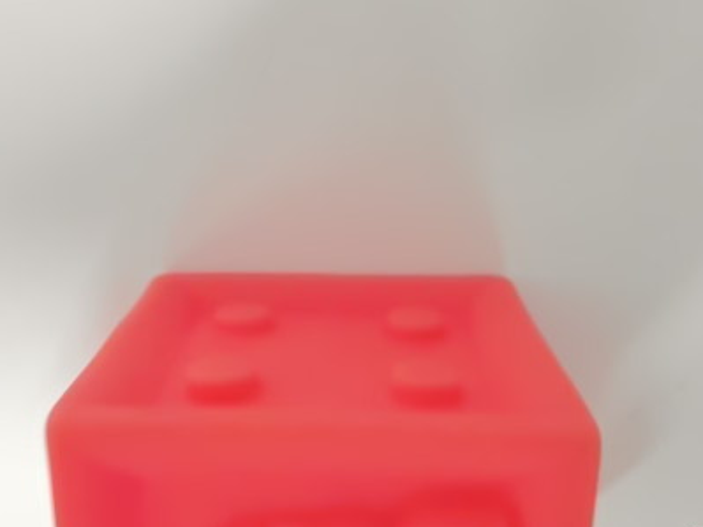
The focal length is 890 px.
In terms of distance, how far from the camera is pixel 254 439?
0.288 feet

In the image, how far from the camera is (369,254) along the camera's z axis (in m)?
0.132

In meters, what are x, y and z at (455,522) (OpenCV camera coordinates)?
(0.011, 0.027, 0.090)

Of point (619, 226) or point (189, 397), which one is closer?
point (189, 397)

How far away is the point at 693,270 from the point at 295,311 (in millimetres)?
60

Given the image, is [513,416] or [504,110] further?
[504,110]

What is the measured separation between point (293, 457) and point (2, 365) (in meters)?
0.068

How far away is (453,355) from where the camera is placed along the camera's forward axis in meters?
0.108

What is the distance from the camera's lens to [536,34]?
4.92 inches

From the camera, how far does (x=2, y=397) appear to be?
13.8cm

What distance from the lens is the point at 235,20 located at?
0.124m

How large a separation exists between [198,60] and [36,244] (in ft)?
0.118

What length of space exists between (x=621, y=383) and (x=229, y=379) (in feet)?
0.226

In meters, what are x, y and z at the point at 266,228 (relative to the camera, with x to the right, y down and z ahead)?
(-0.012, -0.005, 0.131)

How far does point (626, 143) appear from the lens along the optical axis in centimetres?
12.9

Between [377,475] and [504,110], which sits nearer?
[377,475]

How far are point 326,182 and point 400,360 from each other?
0.035 metres

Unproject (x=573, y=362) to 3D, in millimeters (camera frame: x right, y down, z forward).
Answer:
(34, 15, 137)

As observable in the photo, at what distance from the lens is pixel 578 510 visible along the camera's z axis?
3.52 inches

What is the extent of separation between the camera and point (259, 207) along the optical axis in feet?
0.429
